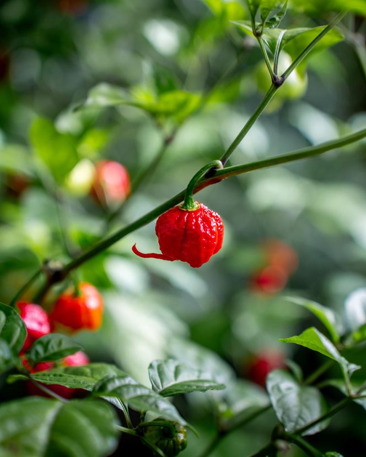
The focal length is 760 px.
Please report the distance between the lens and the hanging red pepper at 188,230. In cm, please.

34.7 cm.

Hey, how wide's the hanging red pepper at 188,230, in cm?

3.1 cm.

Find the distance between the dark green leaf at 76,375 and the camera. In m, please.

0.347 m.

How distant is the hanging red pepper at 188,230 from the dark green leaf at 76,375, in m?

0.084 m.

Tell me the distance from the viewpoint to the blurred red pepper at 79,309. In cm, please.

44.2 cm.

